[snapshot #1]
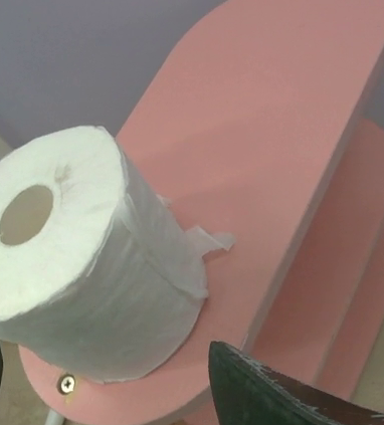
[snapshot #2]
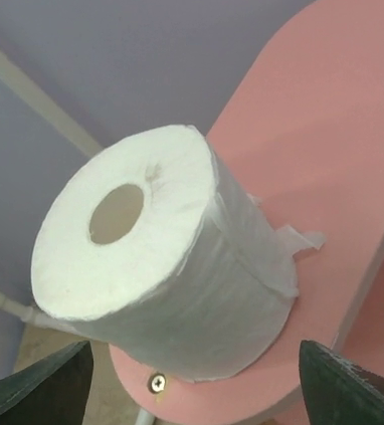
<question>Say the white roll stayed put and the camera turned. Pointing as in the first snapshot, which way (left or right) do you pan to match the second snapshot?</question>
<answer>Left</answer>
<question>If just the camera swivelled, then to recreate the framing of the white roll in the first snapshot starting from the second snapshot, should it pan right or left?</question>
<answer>Right</answer>
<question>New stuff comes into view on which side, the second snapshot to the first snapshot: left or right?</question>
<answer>Right</answer>
